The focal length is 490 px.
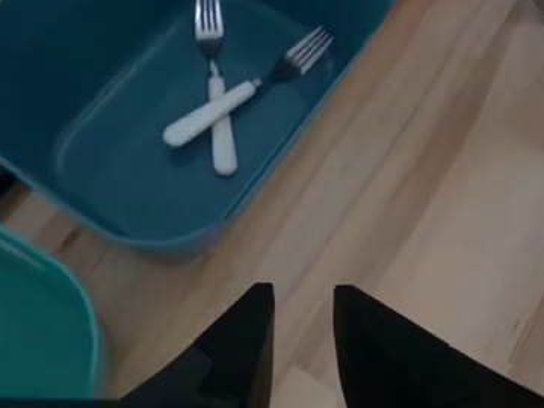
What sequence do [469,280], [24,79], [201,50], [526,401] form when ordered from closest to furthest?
[526,401], [24,79], [469,280], [201,50]

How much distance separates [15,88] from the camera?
323 mm

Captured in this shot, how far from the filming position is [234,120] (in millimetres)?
405

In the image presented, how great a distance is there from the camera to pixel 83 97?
1.259ft

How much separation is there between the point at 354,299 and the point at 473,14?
17.96 inches

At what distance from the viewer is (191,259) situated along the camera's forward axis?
0.362m

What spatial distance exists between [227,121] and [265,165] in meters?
0.049

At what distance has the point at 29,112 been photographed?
0.342 m

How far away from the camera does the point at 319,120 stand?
16.31 inches

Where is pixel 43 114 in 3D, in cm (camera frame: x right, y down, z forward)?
(-16.7, -6.5, 35.6)

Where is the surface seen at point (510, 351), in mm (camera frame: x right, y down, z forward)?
(176, 109, 356)

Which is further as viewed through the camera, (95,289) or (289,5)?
(289,5)

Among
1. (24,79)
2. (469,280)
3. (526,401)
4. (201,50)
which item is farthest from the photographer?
(201,50)

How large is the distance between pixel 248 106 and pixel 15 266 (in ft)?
0.706

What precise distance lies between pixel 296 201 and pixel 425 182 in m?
0.108

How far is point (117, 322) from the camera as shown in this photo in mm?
342

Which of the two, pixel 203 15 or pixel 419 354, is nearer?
pixel 419 354

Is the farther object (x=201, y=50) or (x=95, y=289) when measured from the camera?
(x=201, y=50)

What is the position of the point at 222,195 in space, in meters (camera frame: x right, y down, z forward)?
(-0.038, -0.006, 0.379)

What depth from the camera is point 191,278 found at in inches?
14.08

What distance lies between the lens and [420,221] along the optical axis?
388 mm

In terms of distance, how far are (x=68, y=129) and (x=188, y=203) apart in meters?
0.111

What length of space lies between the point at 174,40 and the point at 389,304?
11.12 inches
